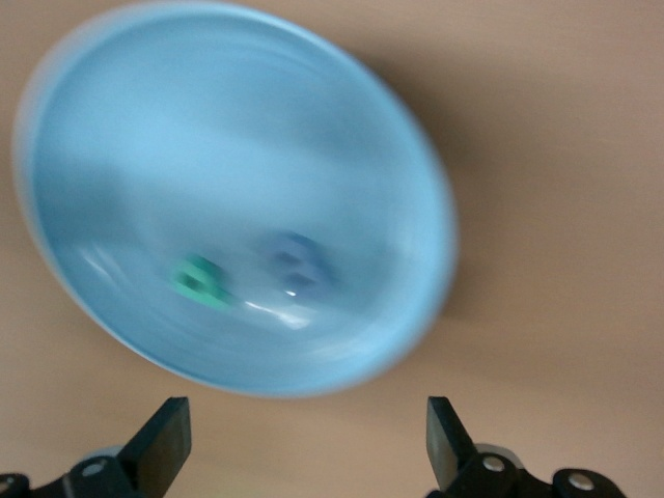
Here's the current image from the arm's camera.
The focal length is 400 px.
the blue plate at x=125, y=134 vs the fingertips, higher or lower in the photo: higher
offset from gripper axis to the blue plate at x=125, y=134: left: 0.088 metres / up: 0.116 metres
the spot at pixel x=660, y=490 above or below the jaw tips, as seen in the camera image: below
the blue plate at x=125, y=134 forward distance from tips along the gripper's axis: 0.033 metres
